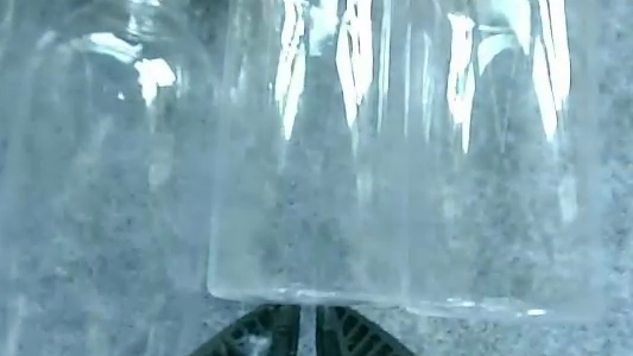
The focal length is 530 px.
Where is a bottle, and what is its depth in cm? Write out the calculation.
Location: (93, 298)
Edge pixels: (0, 205), (207, 234)
Size in pixels = sqrt((207 - 0)**2 + (234 - 205)**2) = 209 px
Actual size ~ 5.1 cm
Depth = focal length * actual size / size in pixels = 530 * 5.1 / 209 = 12.9 cm
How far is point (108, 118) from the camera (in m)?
0.137
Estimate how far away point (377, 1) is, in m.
0.148
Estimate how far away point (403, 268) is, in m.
0.136
